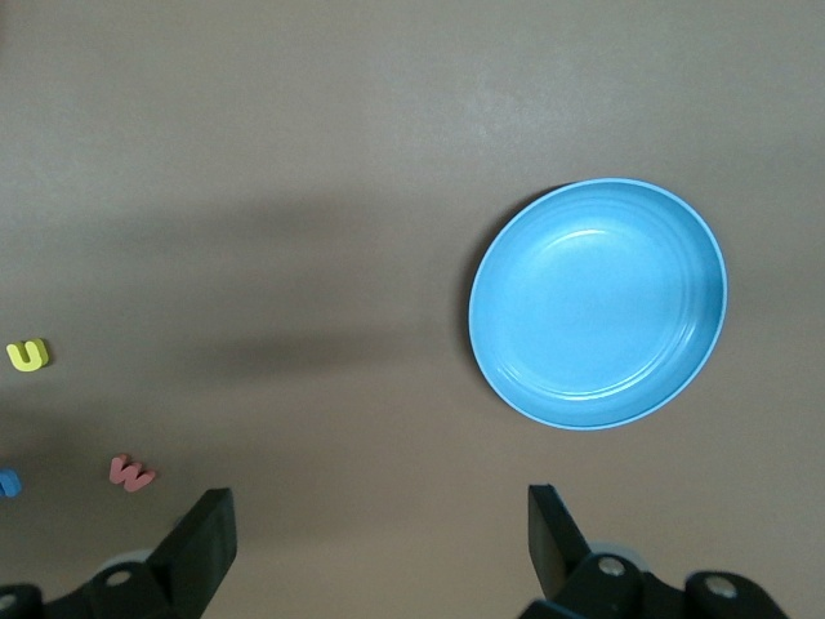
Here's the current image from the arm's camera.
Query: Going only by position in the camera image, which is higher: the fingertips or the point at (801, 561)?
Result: the fingertips
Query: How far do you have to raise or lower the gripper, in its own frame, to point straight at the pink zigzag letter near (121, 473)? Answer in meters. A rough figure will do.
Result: down by 0.11m
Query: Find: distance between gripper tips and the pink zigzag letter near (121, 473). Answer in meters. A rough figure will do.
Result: approximately 0.36m
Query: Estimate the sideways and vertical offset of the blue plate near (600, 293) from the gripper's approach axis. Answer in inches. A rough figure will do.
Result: right by 6in; up by 2in
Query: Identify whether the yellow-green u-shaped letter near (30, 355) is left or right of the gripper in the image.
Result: left
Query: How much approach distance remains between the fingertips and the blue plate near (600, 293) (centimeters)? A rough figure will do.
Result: approximately 23cm
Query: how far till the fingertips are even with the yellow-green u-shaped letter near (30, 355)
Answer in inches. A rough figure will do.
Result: approximately 9in
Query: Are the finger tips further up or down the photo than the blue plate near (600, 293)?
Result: down
